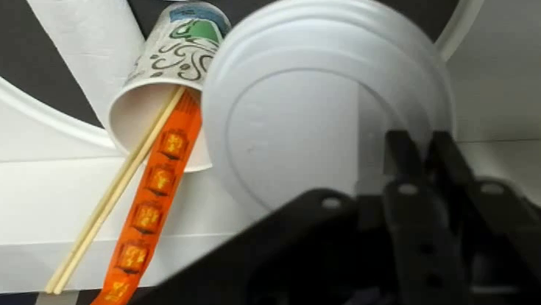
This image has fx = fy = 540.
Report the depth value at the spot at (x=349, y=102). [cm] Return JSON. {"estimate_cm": 17}
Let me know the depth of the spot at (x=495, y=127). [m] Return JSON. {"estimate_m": 0.54}
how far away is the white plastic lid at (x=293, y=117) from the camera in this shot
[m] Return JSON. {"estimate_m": 0.18}
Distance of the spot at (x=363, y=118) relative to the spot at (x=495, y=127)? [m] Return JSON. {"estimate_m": 0.42}
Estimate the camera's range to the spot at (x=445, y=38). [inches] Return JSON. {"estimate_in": 17}
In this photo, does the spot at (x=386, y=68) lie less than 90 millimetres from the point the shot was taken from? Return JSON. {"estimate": false}
